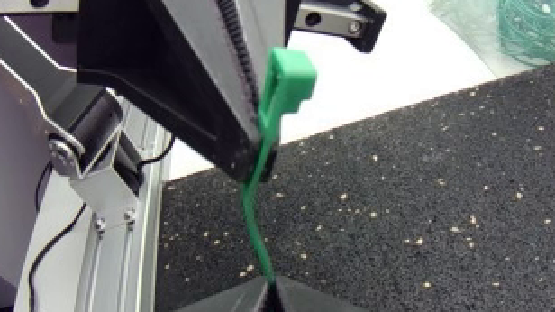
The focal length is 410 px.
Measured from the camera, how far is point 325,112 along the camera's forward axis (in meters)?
0.480

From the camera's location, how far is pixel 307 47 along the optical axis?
1.991 ft

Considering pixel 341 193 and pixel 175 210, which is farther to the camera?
pixel 175 210

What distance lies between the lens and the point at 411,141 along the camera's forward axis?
0.392 meters

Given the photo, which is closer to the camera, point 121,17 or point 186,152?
point 121,17

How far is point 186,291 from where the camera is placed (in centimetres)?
35.1

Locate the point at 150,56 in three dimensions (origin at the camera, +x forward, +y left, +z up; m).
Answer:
(0.121, 0.039, 0.031)

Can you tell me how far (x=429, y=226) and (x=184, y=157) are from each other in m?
0.310

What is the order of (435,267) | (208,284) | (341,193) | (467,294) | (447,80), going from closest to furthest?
(467,294)
(435,267)
(208,284)
(341,193)
(447,80)

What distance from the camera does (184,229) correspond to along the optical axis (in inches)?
15.89

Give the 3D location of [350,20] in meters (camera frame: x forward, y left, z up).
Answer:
(0.159, -0.029, 0.055)

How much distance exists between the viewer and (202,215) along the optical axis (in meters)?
0.411

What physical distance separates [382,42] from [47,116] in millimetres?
441

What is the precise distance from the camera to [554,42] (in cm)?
39.4

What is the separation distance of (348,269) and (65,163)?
278mm

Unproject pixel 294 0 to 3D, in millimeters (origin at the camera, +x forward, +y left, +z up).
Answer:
(132, -6, 52)

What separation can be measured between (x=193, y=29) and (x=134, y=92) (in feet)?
0.129

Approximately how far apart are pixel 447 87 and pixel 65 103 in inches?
16.26

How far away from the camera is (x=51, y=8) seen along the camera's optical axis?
0.113 m

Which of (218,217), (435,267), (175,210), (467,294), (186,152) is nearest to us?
(467,294)

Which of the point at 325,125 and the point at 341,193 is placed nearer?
the point at 341,193

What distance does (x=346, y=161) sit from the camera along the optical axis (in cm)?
40.1

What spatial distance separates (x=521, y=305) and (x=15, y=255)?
166.6cm
